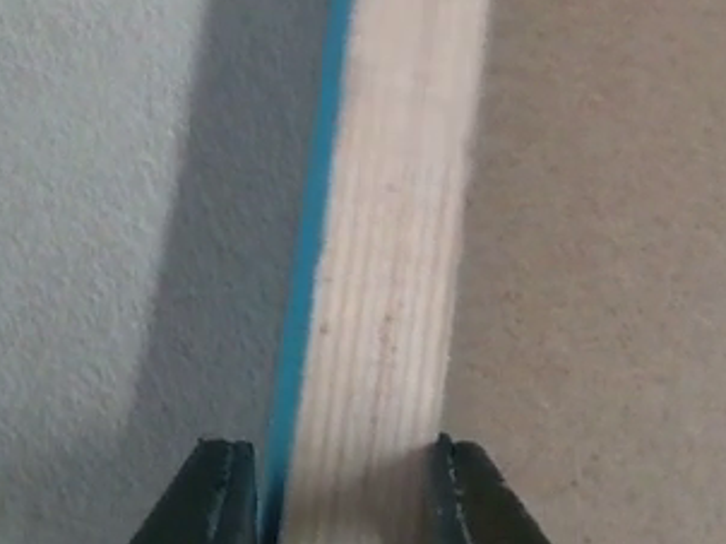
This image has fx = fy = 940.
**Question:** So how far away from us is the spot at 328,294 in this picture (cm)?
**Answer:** 8.7

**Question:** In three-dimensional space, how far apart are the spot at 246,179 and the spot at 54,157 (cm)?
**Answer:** 2.2

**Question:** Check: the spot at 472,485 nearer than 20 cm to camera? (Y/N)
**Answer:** Y.

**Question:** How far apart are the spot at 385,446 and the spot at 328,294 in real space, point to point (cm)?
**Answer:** 1.4

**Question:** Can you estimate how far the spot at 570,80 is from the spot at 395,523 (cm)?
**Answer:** 5.8

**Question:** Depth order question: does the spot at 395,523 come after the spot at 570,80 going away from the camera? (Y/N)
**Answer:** N.

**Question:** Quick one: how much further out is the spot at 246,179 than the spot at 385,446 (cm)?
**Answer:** 2.3

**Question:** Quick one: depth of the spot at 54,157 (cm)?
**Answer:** 10.4

